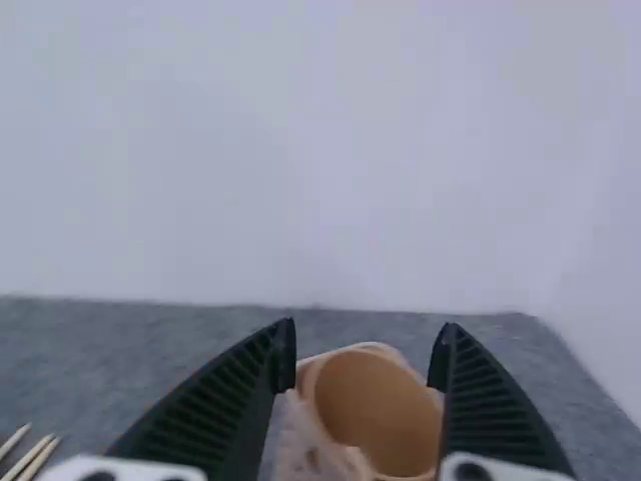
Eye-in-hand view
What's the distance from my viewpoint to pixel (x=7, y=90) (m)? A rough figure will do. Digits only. 0.39
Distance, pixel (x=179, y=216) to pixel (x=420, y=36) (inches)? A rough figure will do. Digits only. 12
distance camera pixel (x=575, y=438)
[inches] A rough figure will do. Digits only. 17
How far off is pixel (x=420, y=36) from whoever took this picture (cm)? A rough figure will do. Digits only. 43
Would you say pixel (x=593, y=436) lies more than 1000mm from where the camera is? No
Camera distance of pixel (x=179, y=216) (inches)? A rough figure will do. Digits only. 19
